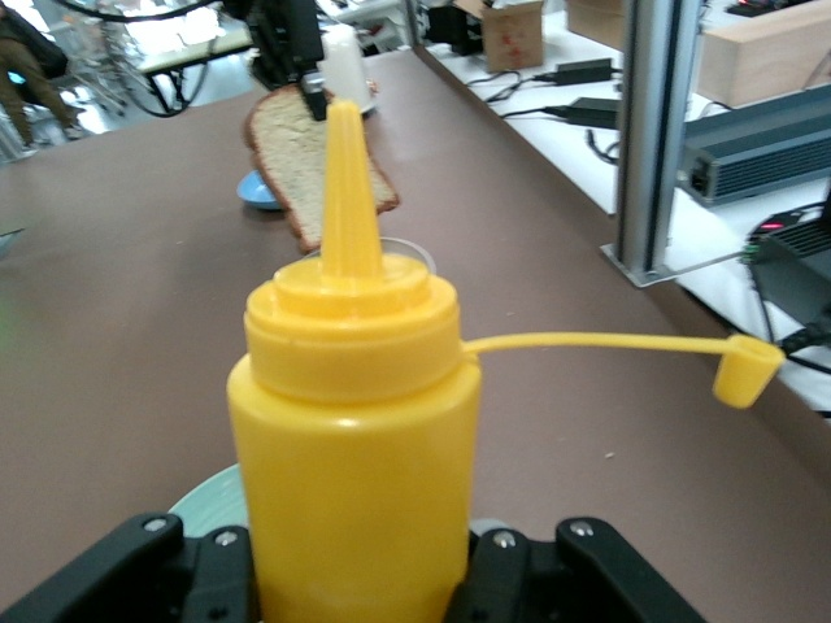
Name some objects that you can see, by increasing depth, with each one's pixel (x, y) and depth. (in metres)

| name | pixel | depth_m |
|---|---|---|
| light green plate | [218, 501] | 0.382 |
| black electronic device | [790, 255] | 0.419 |
| black electronic device | [773, 223] | 0.511 |
| black electronic device | [769, 146] | 0.547 |
| cardboard box | [777, 53] | 0.722 |
| black power adapter | [597, 113] | 0.800 |
| blue bowl | [252, 188] | 0.816 |
| black power adapter | [600, 69] | 0.946 |
| white bottle | [342, 68] | 0.978 |
| cardboard box | [512, 35] | 1.075 |
| black electronic device | [452, 25] | 1.249 |

